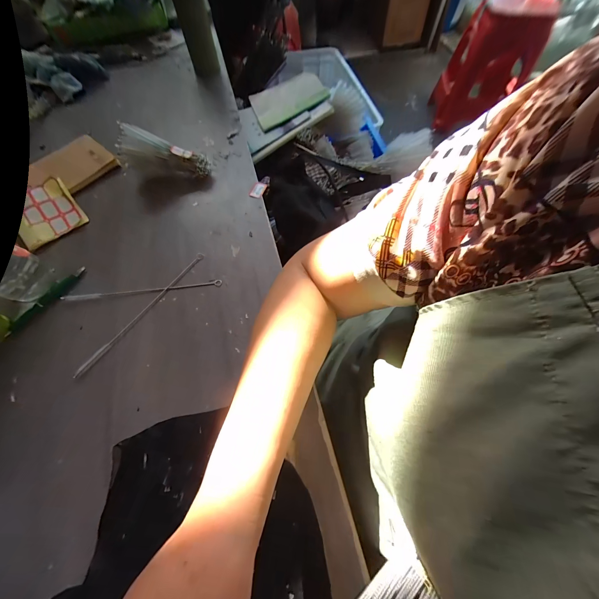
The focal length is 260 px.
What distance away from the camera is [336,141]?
0.745 metres

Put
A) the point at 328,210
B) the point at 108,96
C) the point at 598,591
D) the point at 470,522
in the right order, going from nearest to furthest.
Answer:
the point at 598,591 → the point at 470,522 → the point at 328,210 → the point at 108,96

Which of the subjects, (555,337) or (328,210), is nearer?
(555,337)

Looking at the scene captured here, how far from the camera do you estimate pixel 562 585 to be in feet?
0.364

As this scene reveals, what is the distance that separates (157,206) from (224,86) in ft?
1.291

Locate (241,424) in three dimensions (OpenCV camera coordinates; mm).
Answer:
(-43, 92, 195)

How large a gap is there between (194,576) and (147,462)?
211 mm

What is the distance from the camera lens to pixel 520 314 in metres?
0.129

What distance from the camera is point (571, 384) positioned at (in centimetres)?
11.2

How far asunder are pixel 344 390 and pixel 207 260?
0.940 ft

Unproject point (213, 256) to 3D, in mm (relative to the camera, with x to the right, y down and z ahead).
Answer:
(-139, -69, 427)

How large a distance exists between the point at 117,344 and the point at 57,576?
240 millimetres

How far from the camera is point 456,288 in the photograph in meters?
0.177

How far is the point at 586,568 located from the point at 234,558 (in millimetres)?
163

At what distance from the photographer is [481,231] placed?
148 mm

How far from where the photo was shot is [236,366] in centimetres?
35.3

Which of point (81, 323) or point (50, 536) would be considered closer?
point (50, 536)

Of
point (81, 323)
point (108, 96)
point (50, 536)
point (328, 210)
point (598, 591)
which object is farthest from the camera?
point (108, 96)

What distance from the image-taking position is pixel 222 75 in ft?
2.106

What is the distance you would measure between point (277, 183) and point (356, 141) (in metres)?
0.348

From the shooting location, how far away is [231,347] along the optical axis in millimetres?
363

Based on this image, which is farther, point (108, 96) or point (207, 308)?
point (108, 96)

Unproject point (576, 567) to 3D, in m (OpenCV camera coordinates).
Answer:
(0.115, 0.111, 0.109)
